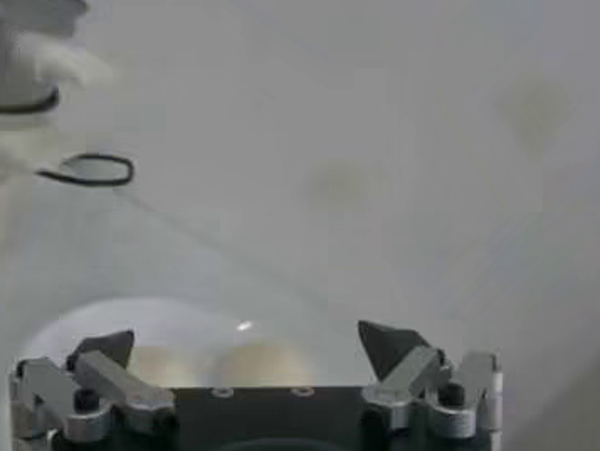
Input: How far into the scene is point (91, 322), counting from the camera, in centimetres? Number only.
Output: 40.4
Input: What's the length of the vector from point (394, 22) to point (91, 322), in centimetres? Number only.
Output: 45.3
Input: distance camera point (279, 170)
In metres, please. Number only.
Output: 0.669
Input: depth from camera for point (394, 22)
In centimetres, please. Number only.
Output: 62.5
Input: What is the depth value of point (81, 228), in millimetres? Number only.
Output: 558
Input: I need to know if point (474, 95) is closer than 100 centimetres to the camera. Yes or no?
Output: Yes.
